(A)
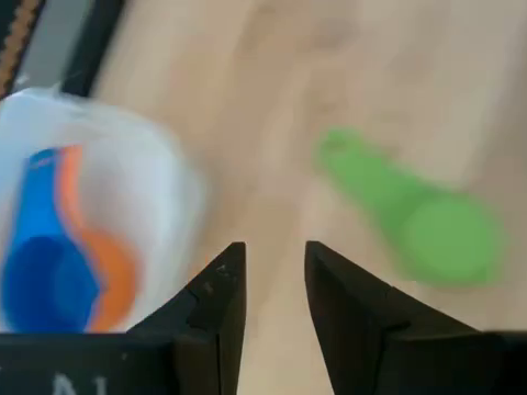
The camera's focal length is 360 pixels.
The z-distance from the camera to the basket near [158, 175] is 11 in.
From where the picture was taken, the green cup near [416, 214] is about 9 in away.
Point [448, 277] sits 9 in from the camera.
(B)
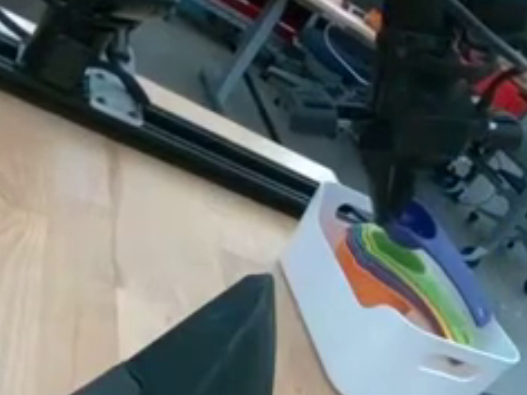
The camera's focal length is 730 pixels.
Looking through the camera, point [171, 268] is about 21 in away.
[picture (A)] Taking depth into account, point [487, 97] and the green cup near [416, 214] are 4 in apart.
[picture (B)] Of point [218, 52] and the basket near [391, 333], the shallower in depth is the basket near [391, 333].
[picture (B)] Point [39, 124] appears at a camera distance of 23 in.
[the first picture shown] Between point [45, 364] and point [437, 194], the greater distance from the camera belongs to point [437, 194].
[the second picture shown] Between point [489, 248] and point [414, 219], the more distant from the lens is point [489, 248].
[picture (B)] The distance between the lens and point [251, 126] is 136 in.
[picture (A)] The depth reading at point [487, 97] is 9 in.
